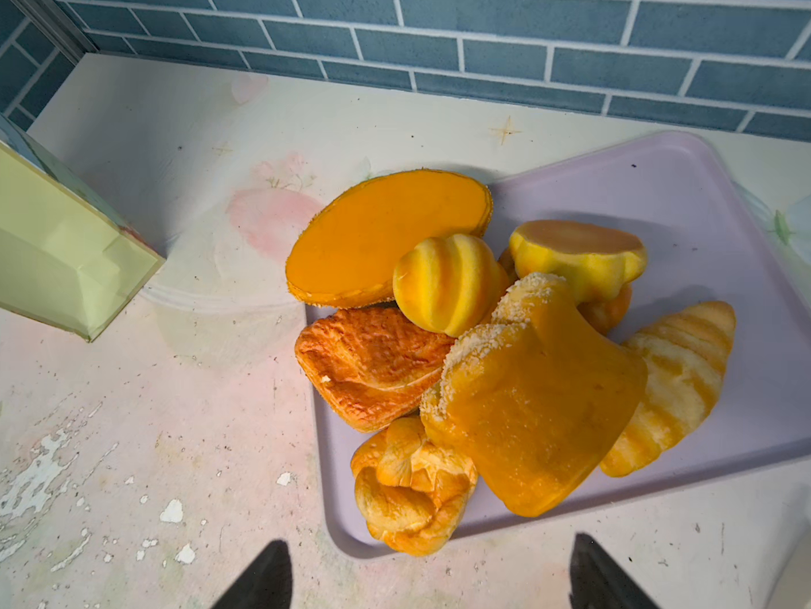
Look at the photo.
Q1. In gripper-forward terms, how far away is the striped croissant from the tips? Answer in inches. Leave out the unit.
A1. 6.6

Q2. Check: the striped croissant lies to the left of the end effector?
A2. nope

